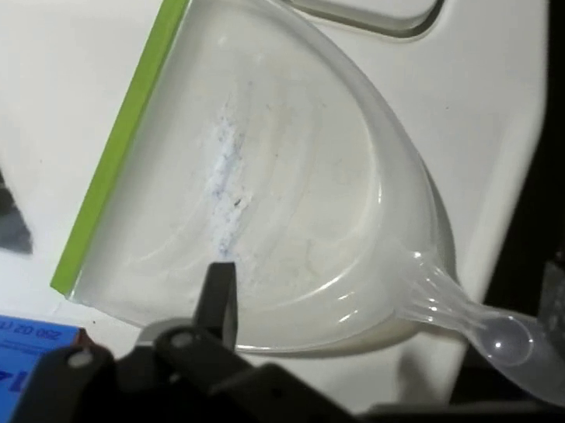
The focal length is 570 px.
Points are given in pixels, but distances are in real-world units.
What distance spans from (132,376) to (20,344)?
24.4 cm

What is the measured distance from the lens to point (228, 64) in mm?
326

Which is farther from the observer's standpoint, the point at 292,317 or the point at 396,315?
the point at 292,317

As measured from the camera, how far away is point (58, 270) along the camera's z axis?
1.128 ft

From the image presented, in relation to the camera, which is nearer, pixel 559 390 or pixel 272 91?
pixel 559 390

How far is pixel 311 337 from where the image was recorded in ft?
1.184

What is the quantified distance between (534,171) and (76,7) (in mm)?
1245

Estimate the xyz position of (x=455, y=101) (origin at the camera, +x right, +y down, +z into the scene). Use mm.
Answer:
(107, -68, 351)

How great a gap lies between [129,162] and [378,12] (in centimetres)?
17.1

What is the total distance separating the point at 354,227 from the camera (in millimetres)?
358

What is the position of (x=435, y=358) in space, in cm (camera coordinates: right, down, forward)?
(10.5, 10.1, 39.0)

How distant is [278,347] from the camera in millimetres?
361

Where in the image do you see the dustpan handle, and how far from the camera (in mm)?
(502,340), 282 mm

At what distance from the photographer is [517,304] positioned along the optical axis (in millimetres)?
1424

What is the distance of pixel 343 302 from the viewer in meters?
0.356

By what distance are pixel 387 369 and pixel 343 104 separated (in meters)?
0.183

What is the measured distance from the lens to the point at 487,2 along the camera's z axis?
13.87 inches

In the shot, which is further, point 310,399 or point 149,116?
point 149,116
